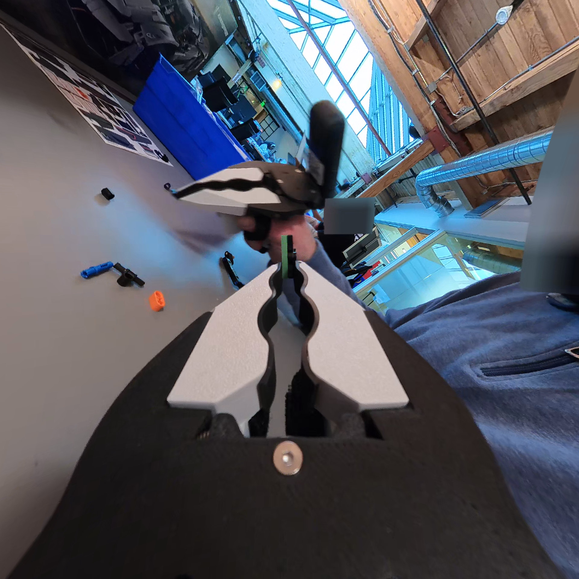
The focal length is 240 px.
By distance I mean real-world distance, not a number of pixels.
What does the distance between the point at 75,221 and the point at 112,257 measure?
0.035m

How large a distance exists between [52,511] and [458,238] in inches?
193.80

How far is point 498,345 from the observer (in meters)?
0.255

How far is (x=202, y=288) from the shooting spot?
0.264 meters

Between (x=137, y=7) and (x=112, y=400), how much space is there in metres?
0.578

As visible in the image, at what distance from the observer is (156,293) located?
0.193m

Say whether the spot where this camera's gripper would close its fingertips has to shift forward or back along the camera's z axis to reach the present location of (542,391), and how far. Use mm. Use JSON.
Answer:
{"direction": "forward", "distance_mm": 47}

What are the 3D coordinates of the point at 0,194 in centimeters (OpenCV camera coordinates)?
(-17.7, -5.8, 14.9)

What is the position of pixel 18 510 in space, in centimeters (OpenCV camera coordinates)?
(-9.5, 7.7, 8.5)

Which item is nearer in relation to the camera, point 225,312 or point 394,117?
point 225,312

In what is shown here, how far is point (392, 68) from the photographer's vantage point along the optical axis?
11.172 feet

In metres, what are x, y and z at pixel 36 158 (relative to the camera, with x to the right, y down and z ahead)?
(-0.198, -0.102, 0.189)

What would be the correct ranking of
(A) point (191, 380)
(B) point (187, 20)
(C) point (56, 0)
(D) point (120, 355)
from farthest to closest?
(B) point (187, 20) → (C) point (56, 0) → (D) point (120, 355) → (A) point (191, 380)

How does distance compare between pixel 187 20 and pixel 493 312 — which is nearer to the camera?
pixel 493 312

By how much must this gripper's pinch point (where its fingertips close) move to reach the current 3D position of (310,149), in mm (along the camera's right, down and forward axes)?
(24, -146, 129)

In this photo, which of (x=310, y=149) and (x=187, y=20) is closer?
(x=310, y=149)

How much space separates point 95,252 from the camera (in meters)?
0.180

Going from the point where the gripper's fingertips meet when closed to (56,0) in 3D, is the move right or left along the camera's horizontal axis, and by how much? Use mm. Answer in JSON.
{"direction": "left", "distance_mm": 298}

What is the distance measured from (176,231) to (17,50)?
246 mm

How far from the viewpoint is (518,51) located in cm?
248.1

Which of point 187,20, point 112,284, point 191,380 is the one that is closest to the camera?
point 191,380

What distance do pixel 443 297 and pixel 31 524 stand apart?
471mm

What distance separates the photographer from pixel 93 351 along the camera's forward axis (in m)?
0.136

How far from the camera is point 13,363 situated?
10.7 centimetres

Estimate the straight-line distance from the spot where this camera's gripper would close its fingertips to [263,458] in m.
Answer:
0.114

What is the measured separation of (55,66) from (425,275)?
15.143 feet

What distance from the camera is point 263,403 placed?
0.075 meters
